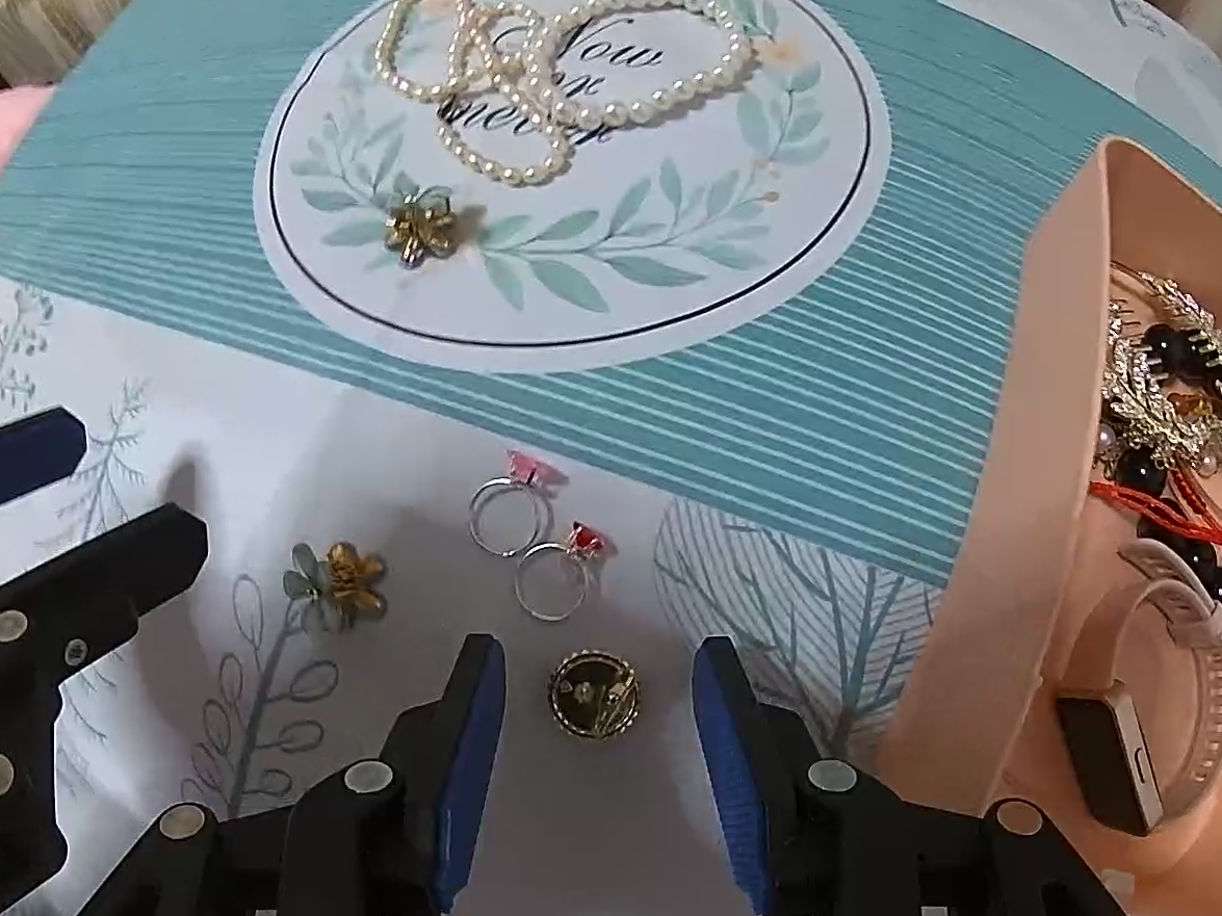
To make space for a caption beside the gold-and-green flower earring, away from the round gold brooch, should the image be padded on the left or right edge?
left
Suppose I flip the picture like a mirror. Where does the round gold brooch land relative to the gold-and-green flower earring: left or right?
left
